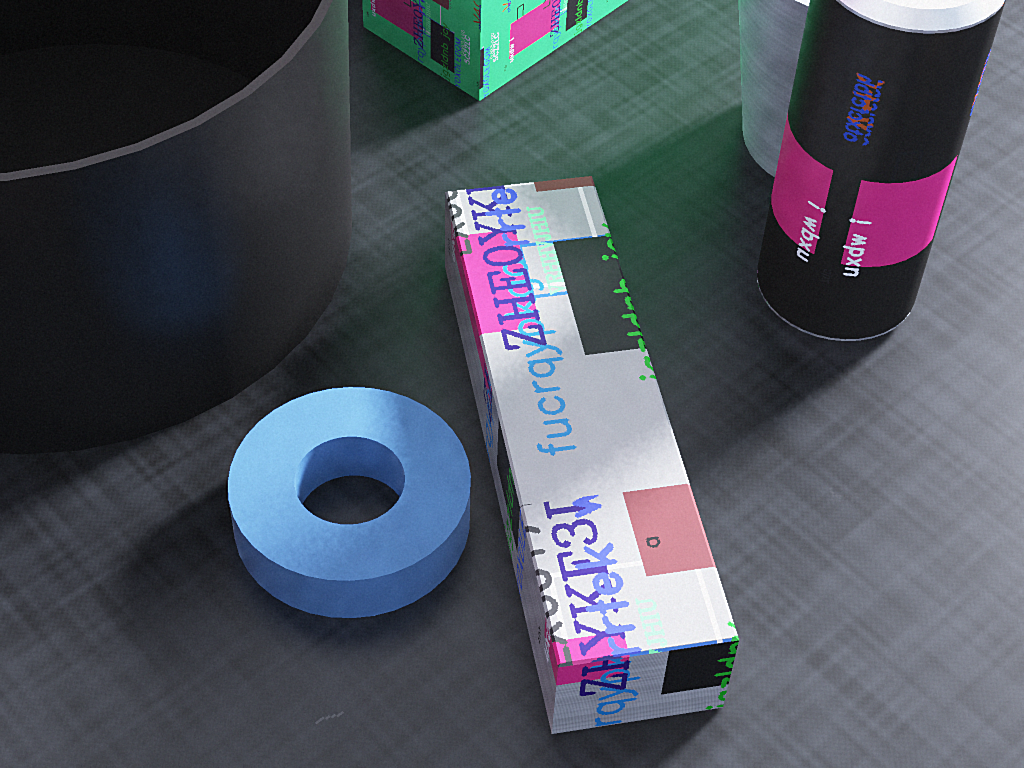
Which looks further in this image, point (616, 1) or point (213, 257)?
point (616, 1)

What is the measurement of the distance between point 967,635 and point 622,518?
108 mm

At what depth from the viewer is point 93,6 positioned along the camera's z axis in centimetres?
64.2

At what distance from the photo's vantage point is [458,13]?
62.4 cm

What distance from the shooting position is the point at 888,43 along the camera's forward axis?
47.9cm

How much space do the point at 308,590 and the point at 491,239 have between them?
0.128m

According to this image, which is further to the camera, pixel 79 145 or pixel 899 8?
pixel 79 145

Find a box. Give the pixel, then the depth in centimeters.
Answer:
(584,461), 49.4 centimeters

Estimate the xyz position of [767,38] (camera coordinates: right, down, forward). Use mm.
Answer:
(84, -113, 576)

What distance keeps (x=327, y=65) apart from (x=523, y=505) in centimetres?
14.0

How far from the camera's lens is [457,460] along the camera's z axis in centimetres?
51.4

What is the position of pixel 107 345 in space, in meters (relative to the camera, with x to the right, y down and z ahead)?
(-0.116, -0.011, 0.504)

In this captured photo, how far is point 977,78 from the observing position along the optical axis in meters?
0.499

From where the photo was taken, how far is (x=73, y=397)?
517mm

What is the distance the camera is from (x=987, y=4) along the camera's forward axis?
18.83 inches

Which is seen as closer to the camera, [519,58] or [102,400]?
[102,400]

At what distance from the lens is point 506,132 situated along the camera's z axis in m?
0.636

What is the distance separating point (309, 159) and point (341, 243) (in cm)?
6.1
